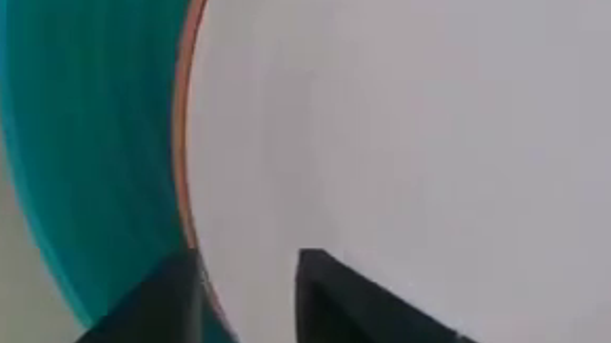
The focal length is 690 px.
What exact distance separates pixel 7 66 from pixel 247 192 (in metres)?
0.06

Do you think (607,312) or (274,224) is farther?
(607,312)

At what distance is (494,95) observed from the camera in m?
0.17

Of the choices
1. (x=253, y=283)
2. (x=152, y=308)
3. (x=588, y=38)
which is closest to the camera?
(x=152, y=308)

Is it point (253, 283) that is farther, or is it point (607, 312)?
point (607, 312)

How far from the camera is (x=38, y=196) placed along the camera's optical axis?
144 millimetres

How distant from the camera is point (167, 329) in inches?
2.94

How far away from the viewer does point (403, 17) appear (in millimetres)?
154

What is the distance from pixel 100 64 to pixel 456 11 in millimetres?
80

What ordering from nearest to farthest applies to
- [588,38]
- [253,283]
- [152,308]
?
[152,308], [253,283], [588,38]

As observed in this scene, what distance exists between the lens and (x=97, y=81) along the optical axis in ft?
0.47

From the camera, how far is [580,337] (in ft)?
0.61

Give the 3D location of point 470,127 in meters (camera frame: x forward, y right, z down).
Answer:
(0.168, 0.037, -0.010)

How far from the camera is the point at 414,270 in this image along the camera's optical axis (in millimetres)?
170

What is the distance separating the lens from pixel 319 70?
0.482 feet

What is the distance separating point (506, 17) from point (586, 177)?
48 millimetres

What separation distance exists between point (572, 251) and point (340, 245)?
63mm

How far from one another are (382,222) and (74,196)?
7.1 centimetres

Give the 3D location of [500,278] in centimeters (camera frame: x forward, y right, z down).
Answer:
(18.0, 4.6, 2.6)

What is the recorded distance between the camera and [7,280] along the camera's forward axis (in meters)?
0.20

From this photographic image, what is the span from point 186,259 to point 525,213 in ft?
0.35

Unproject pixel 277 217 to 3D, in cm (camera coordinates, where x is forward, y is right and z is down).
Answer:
(14.6, -0.7, 1.0)
